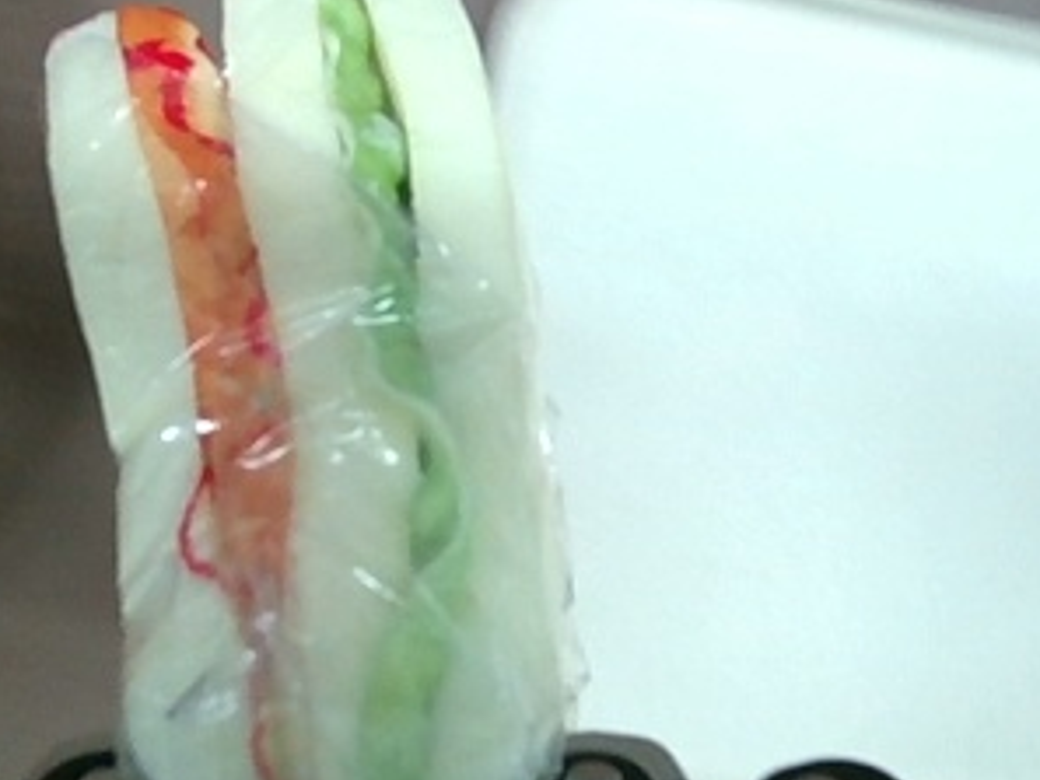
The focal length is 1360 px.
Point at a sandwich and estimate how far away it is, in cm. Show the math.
Position in the image: (292, 250)
Opposite edges: (116, 511), (543, 460)
Span in pixels = √((543 - 116)² + (511 - 460)²) = 430 px
Real span ≈ 3.9 cm
Distance = focal length · real span / span in pixels = 1360 · 3.9 / 430 = 12.3 cm
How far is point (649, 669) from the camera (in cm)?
42.1
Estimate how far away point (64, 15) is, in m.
0.40
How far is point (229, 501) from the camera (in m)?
0.12
